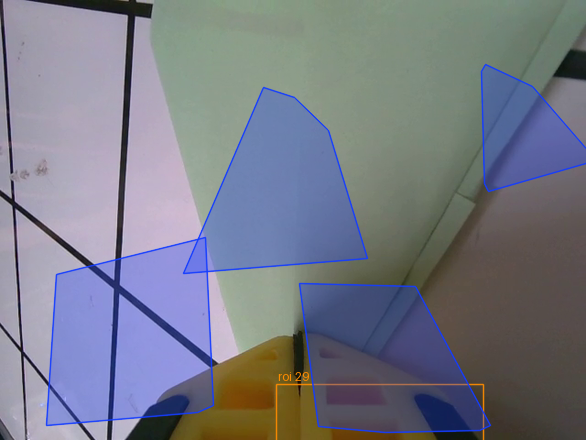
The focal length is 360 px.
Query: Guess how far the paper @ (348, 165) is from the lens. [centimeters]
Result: Roughly 7.8cm.
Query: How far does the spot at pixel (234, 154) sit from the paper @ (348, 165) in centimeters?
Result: They're about 3.4cm apart.
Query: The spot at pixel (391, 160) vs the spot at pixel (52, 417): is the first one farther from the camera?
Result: no
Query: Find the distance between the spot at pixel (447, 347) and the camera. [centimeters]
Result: I'd say 7.4cm.
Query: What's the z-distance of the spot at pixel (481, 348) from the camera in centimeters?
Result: Around 7.0cm.
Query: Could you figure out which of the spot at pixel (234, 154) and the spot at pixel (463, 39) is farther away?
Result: Probably the spot at pixel (234, 154).
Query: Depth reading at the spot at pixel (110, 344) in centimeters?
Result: 15.6cm from the camera.
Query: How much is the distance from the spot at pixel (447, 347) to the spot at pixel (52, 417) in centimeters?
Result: Around 24.3cm.
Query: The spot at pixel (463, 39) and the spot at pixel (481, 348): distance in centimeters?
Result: Roughly 5.7cm.
